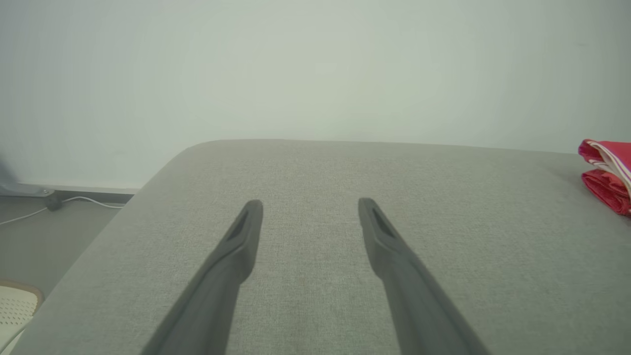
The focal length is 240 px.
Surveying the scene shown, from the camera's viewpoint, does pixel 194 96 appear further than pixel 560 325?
Yes

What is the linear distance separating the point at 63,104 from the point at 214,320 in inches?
40.67

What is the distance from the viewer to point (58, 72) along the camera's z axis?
0.64m

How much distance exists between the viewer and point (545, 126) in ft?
2.20

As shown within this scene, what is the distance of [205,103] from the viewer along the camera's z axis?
0.69 metres

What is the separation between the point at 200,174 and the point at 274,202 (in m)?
0.15

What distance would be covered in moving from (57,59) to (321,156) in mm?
793

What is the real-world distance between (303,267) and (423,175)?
260 millimetres

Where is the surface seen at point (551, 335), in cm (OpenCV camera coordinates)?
(21.7, 13.5, 20.9)

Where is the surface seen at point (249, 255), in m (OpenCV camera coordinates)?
(-0.023, 0.023, 0.082)

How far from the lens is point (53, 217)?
86.9cm

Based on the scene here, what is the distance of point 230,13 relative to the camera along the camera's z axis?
0.55m

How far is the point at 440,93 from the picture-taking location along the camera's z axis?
2.113ft

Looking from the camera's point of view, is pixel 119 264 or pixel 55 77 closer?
pixel 119 264

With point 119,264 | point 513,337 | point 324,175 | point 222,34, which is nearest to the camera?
point 513,337

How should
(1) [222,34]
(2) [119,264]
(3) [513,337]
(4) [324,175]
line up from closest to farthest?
1. (3) [513,337]
2. (2) [119,264]
3. (4) [324,175]
4. (1) [222,34]

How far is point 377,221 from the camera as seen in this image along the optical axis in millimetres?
89

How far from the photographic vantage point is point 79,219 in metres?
0.87

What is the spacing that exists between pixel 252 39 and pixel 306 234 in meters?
0.54

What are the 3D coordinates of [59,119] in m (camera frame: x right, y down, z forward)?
(-0.825, -0.225, 0.727)

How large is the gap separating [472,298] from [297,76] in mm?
608

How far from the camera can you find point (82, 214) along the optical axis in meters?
0.89

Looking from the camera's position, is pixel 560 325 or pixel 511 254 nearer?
pixel 560 325
